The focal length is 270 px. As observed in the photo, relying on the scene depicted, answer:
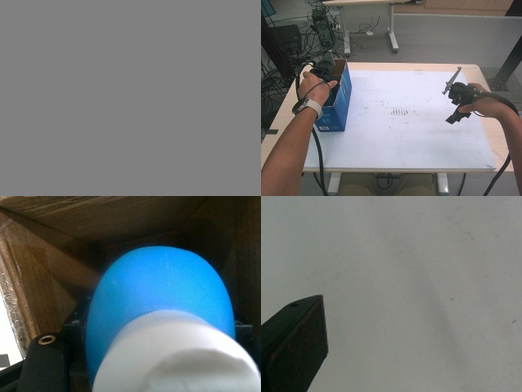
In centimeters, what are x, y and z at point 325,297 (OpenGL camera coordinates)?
(-5.6, -0.3, -23.4)

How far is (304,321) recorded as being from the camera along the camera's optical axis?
0.259ft

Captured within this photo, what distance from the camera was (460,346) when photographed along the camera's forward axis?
229mm

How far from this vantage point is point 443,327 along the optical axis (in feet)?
0.75

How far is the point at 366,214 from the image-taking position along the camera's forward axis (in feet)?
0.74

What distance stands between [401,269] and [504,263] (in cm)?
8.8

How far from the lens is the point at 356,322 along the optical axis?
0.768 feet

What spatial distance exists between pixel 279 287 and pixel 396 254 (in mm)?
104

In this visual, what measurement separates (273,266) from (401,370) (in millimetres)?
142

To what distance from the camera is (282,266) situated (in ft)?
0.77

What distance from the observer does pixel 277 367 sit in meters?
0.07

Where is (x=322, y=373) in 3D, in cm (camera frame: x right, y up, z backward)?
(-6.0, -7.0, -24.1)

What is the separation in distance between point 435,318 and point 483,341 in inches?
1.84

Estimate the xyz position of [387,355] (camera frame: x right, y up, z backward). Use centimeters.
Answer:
(-0.3, -5.4, -23.5)

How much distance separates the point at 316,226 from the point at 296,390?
18.0cm

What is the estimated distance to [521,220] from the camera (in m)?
0.21

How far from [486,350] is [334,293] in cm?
14.1

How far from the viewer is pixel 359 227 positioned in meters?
0.23
